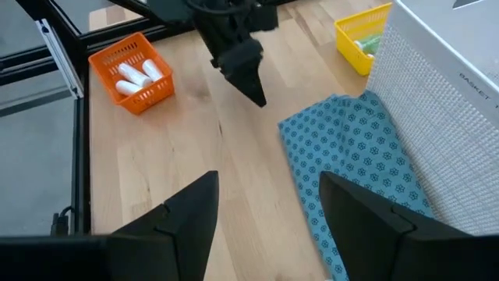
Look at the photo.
Input: How far in the gripper's pointing direction does the cloth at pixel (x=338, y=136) lie beyond the fingertips in centimetres?
Output: 22.9 cm.
Input: Which direction, left or right, aligns the end effector with the cloth?
Output: Right.
